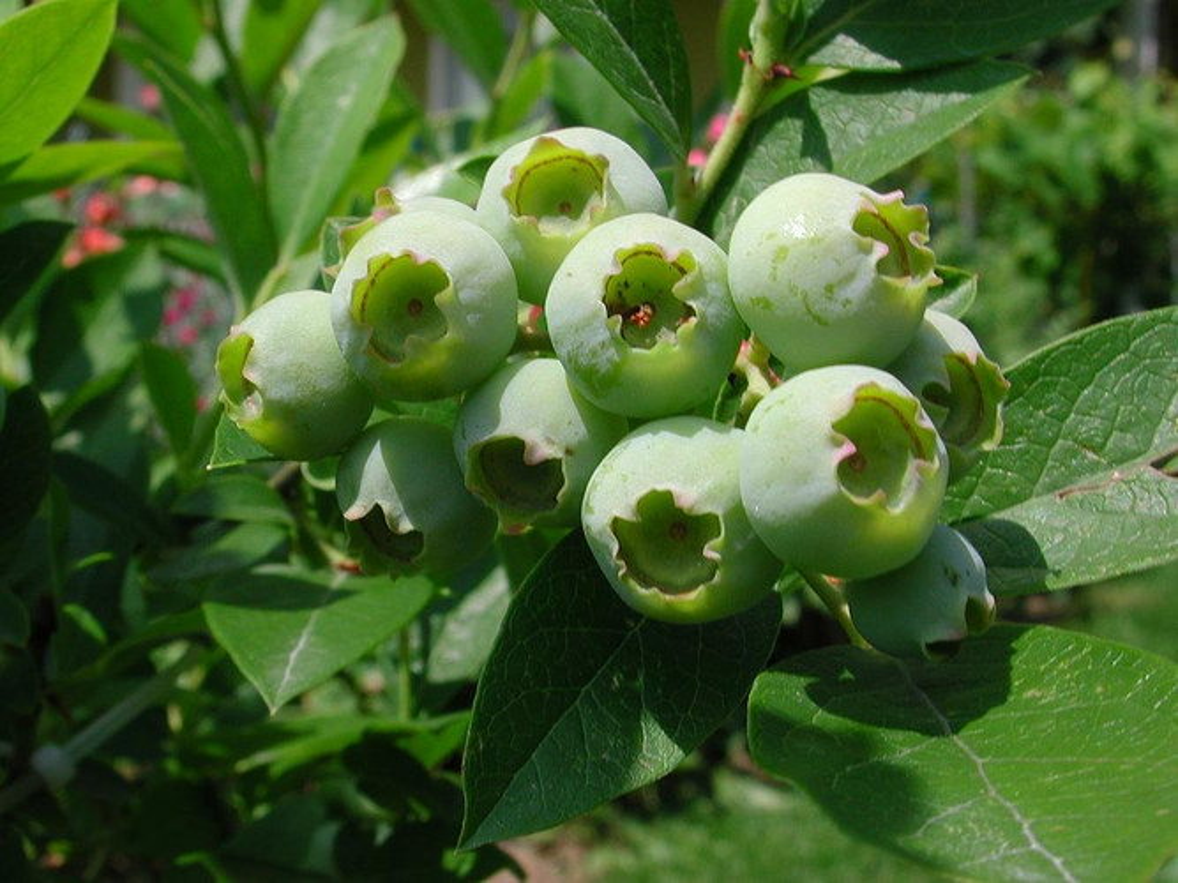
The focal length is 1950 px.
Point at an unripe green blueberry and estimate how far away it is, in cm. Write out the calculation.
Position in the image: (843, 472)
Edge pixels: (802, 373), (883, 571)
Apparent size = √((883 − 802)² + (571 − 373)²) = 214 px
Real size ≈ 1.2 cm
Distance = focal length × real size / apparent size = 1950 × 1.2 / 214 = 10.9 cm
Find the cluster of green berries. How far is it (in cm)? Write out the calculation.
Position in the image: (641, 387)
Edge pixels: (234, 329), (991, 445)
Apparent size = √((991 − 234)² + (445 − 329)²) = 766 px
Real size ≈ 4.6 cm
Distance = focal length × real size / apparent size = 1950 × 4.6 / 766 = 11.7 cm
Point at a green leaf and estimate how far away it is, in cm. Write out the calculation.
Position in the image: (594, 698)
Edge pixels: (467, 783), (774, 596)
Apparent size = √((774 − 467)² + (783 − 596)²) = 359 px
Real size ≈ 2.3 cm
Distance = focal length × real size / apparent size = 1950 × 2.3 / 359 = 12.5 cm
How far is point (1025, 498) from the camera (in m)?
0.138
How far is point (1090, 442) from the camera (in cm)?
13.9
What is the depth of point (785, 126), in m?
0.143
